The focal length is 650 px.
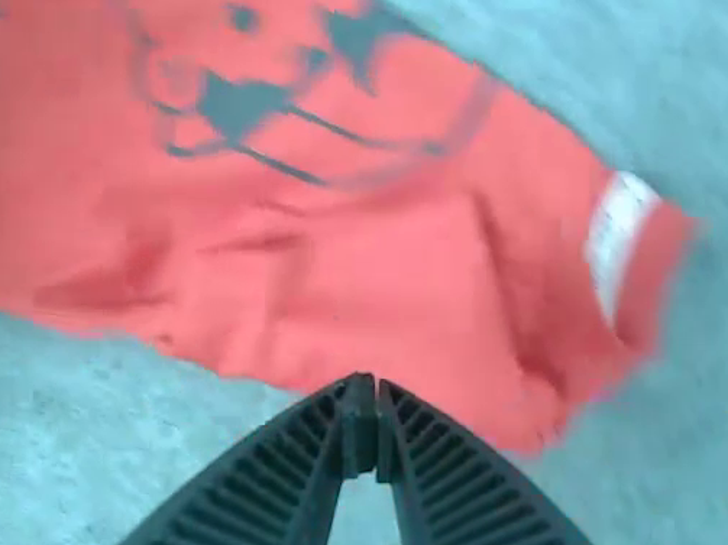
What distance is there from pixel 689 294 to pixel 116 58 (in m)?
0.22

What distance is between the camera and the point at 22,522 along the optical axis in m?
0.23

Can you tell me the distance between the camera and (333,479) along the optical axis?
11.2 centimetres

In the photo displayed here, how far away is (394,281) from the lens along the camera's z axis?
231 mm

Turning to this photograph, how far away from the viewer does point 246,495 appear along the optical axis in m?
0.10

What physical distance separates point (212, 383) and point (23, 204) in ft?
0.28

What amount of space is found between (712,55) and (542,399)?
0.14 m

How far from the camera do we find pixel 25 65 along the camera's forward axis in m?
0.23

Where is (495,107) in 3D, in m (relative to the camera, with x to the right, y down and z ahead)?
(0.047, -0.059, 0.232)

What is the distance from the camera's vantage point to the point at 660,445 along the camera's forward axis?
0.24 metres

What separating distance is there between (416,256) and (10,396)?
14.5cm

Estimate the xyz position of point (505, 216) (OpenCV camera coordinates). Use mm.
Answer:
(50, -20, 228)

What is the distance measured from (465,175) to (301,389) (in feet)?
0.31

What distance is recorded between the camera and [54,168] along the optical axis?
0.746 feet

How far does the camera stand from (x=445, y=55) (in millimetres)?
230

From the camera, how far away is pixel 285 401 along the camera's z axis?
236 millimetres

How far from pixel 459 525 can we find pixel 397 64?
6.91 inches

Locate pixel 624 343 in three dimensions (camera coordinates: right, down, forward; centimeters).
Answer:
(8.8, 2.4, 21.5)
